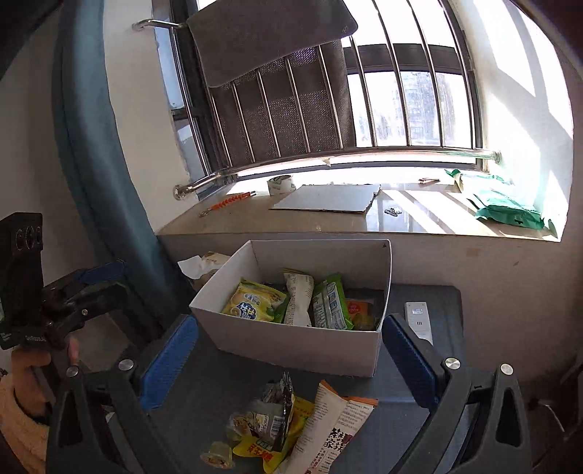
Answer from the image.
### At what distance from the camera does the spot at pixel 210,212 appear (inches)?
29.6 inches

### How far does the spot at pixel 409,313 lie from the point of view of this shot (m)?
0.343 meters

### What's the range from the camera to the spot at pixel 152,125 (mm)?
647 millimeters

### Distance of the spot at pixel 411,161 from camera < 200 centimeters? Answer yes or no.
yes

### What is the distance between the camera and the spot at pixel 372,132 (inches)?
26.0 inches

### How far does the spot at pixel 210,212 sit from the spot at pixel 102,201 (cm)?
38.3 centimeters

